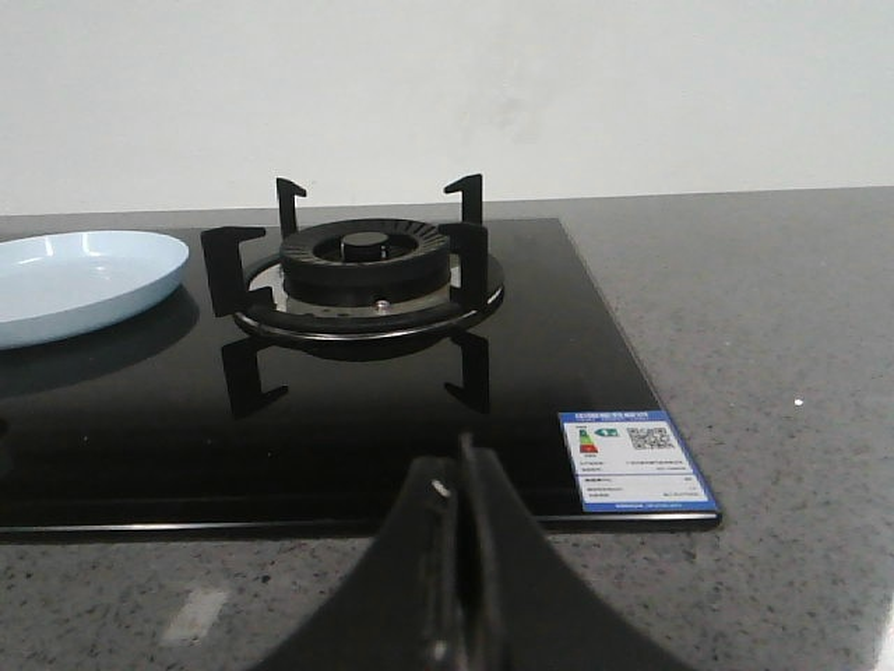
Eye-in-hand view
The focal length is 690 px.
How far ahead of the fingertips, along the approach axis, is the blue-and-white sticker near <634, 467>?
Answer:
4.9 in
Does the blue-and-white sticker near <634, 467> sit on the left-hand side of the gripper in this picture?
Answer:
no
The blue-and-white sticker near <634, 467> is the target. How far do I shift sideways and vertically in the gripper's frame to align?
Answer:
right by 2.7 in, then down by 2.8 in
